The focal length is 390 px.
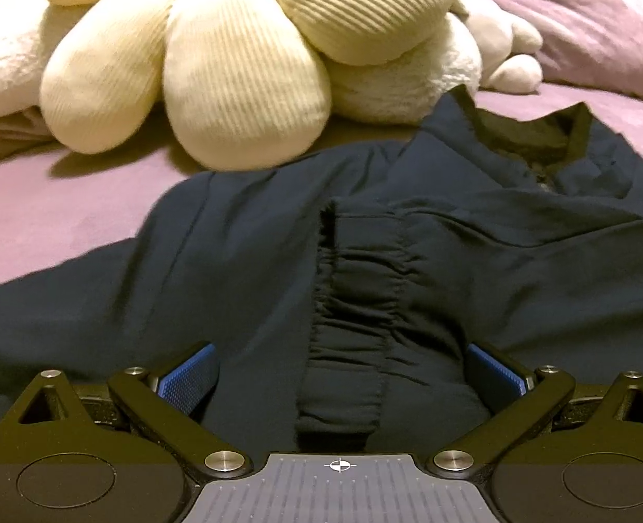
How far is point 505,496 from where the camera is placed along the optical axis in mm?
49

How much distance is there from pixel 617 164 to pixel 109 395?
33.5 cm

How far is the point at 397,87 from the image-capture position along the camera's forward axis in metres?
0.298

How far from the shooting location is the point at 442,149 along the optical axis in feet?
0.744

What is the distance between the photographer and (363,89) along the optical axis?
0.990 ft

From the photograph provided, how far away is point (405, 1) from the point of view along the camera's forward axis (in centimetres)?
24.2

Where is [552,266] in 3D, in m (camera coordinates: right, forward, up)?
(0.100, 0.147, -0.002)

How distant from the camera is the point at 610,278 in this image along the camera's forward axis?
0.455 ft

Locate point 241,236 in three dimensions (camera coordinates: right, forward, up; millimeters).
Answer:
(-37, 178, 12)

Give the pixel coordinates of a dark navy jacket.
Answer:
(493, 265)

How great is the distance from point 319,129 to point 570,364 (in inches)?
10.00

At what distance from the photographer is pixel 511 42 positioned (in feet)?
1.377

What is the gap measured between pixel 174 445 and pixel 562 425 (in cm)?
9.2

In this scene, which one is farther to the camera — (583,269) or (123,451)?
(583,269)

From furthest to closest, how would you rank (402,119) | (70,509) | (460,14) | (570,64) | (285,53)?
(570,64), (460,14), (402,119), (285,53), (70,509)

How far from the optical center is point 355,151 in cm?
24.4

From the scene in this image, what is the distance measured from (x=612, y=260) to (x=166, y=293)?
0.201 meters

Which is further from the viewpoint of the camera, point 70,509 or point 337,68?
point 337,68
